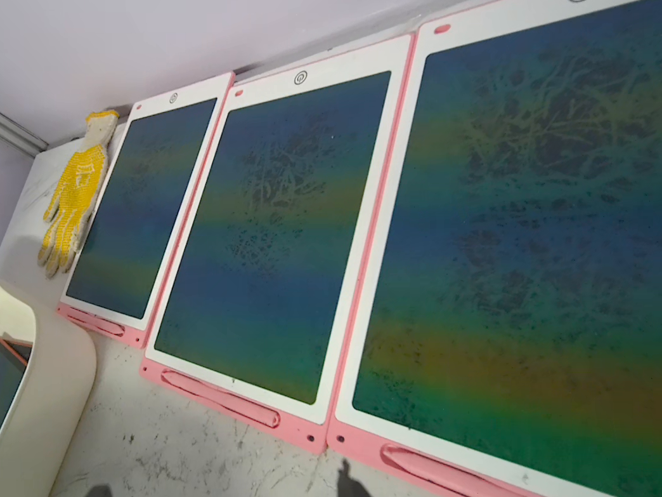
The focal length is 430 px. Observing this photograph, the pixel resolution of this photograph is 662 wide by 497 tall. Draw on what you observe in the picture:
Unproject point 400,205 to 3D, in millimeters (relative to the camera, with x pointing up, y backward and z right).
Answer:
(25, -299, 40)

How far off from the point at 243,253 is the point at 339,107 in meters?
0.133

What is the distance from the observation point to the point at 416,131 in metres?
0.315

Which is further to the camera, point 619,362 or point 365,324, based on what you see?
point 365,324

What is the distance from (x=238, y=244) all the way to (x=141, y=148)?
24.0cm

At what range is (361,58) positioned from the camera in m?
0.366

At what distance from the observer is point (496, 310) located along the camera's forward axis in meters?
0.250

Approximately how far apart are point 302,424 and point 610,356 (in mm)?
155

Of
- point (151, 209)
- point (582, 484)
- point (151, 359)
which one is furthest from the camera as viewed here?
point (151, 209)

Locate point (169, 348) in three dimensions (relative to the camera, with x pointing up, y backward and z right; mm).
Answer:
(-81, -345, -139)

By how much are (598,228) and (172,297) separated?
29.7 centimetres

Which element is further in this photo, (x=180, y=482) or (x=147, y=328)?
(x=147, y=328)

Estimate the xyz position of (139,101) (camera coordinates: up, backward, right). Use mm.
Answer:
(198, -569, -273)

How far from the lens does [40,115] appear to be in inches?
25.37

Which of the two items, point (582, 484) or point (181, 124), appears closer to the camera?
point (582, 484)

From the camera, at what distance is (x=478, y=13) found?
0.328m

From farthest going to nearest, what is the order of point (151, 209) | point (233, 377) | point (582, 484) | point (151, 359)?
point (151, 209) → point (151, 359) → point (233, 377) → point (582, 484)

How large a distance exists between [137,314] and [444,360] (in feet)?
0.909

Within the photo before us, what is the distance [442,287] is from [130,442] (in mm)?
273

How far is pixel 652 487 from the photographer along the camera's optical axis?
0.201 m

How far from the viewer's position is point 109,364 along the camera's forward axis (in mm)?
382

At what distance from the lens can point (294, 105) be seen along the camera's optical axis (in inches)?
15.14

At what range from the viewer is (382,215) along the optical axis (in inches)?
11.85
